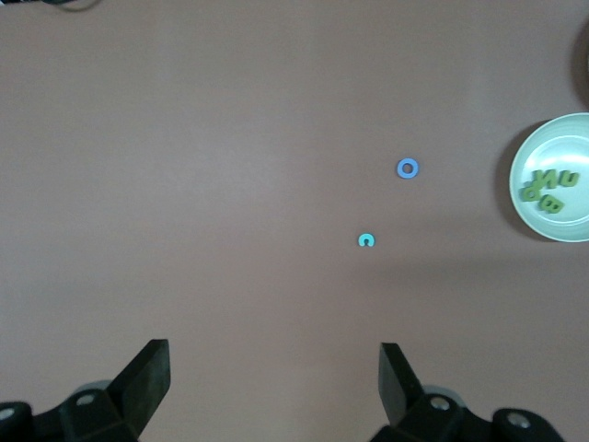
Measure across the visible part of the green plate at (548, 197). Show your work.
True size ≈ 18.2 cm
Opposite edges: (549, 122), (549, 238)
Size in the image = 238 − 122 = 116 px
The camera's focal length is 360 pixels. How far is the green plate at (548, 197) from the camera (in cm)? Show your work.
Distance = focal length × true size ÷ size in the image = 360 × 18.2 ÷ 116 = 56.5 cm
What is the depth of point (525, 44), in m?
0.56
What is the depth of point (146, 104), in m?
0.62
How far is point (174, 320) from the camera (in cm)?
65.6
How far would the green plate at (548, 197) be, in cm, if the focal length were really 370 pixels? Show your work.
Distance = focal length × true size ÷ size in the image = 370 × 18.2 ÷ 116 = 58.1 cm
